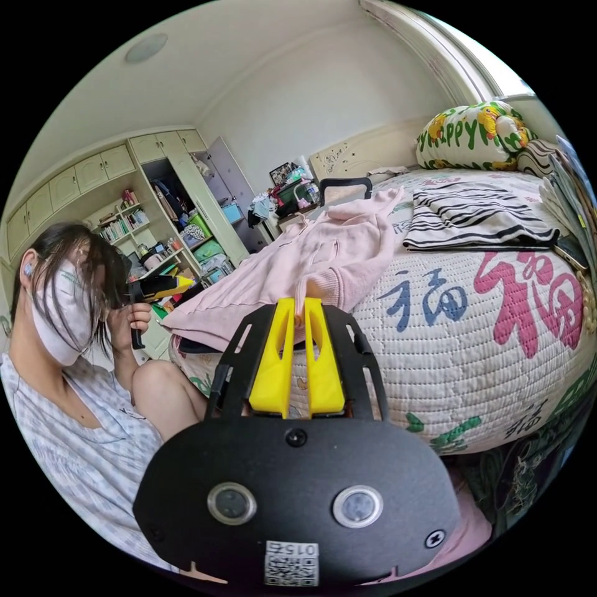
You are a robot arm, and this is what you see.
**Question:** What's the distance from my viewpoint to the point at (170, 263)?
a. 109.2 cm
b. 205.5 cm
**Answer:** b.

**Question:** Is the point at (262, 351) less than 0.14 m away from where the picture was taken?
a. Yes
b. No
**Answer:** a.

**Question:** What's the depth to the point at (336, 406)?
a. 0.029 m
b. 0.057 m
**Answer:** b.

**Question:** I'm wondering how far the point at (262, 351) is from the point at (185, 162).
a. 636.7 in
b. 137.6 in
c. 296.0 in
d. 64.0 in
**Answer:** b.

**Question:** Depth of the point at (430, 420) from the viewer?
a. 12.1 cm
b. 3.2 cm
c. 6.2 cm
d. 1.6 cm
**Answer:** a.

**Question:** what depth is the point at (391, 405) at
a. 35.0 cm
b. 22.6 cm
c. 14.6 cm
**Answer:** c.

